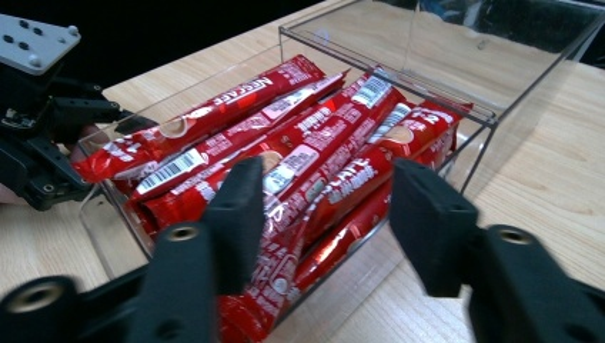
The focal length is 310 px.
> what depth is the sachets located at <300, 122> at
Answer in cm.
15.7
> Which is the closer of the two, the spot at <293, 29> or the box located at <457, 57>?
spot at <293, 29>
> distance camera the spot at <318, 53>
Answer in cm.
20.1
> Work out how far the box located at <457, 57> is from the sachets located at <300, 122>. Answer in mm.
252
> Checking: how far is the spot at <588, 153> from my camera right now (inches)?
10.9
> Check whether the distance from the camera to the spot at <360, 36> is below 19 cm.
No.
